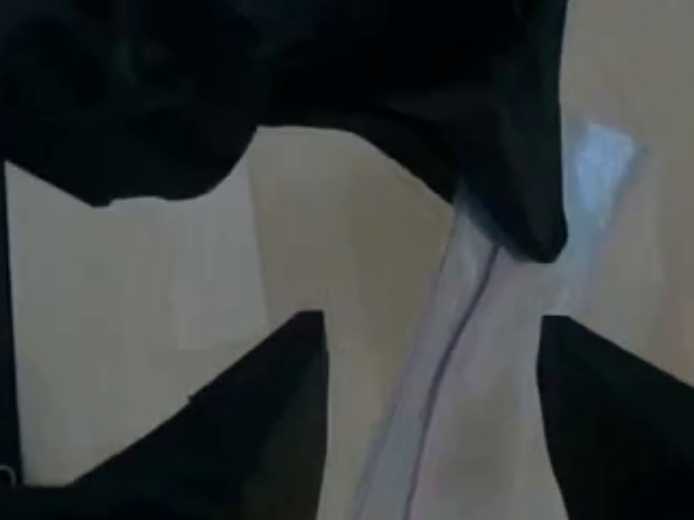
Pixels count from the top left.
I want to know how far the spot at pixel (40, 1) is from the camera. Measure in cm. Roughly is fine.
8 centimeters.
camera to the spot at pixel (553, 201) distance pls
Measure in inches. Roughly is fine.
7 inches.
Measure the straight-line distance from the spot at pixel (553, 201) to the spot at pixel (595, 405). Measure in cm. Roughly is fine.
10 centimeters.
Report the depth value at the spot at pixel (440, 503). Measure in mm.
292 millimeters.
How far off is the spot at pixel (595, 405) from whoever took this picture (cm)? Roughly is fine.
8 centimeters.
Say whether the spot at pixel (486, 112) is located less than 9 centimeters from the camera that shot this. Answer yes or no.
No.
